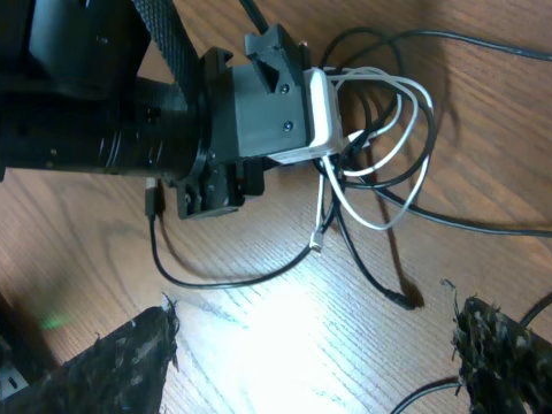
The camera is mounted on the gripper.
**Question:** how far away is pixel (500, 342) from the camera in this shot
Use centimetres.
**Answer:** 7.2 centimetres.

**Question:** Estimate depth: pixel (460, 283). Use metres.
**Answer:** 0.269 metres.

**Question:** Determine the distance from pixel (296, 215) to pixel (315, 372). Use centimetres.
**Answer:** 13.2 centimetres.

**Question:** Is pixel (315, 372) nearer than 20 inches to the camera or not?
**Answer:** Yes.

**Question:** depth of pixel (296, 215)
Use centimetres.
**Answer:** 32.5 centimetres.

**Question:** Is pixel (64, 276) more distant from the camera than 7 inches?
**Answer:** Yes.

